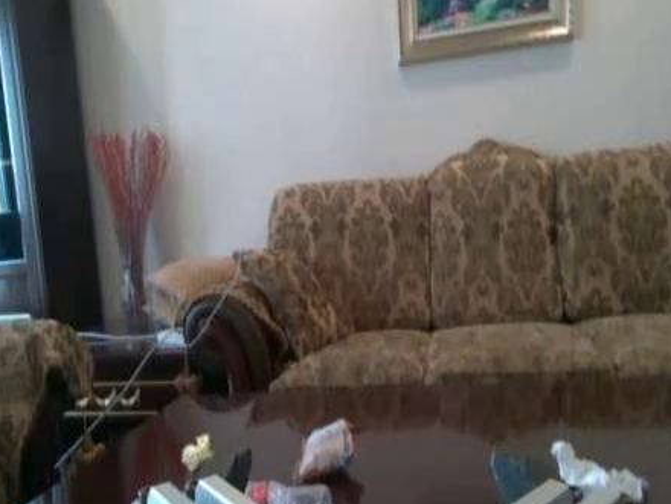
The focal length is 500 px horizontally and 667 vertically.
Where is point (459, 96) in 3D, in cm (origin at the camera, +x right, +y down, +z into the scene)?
(60.2, -55.7, 243.2)

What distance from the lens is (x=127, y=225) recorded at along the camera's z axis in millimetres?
2634

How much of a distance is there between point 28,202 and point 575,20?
2706 millimetres

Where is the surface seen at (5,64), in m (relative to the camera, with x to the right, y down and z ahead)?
(-1.610, -0.680, 2.483)

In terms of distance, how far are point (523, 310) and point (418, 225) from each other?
20.41 inches

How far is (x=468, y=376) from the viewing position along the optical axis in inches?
58.60

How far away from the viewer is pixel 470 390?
3.628 feet

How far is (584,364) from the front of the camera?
1443 millimetres

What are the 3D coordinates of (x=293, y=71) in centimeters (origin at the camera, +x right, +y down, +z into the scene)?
(-21.3, -69.2, 260.9)

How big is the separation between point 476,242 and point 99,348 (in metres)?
1.61

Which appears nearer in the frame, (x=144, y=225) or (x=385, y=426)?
(x=385, y=426)

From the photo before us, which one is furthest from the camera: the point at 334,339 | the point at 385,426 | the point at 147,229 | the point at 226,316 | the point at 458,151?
the point at 147,229

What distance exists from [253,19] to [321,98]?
47.7cm

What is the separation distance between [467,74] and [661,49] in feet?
2.75

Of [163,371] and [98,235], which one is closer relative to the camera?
[163,371]

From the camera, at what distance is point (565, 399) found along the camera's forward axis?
3.239 feet

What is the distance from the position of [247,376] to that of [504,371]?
854 millimetres

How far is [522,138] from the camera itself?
2.37 m

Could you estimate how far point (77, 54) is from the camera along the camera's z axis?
289.2cm

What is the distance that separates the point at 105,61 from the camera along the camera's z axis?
2.86 meters

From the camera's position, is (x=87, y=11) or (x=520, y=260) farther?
(x=87, y=11)

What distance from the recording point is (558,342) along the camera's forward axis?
1602mm

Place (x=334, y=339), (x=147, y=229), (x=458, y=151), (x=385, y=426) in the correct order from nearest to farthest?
1. (x=385, y=426)
2. (x=334, y=339)
3. (x=458, y=151)
4. (x=147, y=229)
